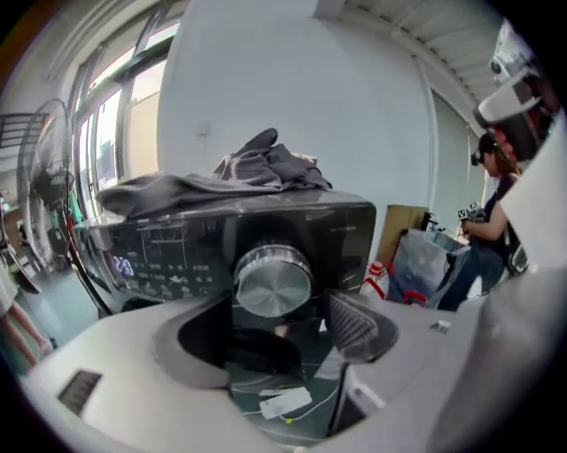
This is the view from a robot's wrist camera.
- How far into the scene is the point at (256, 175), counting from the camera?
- 218 mm
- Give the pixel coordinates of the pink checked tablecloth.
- I can't tell, because I don't see any pink checked tablecloth.
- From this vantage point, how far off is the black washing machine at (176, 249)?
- 84 mm
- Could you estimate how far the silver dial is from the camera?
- 81 mm
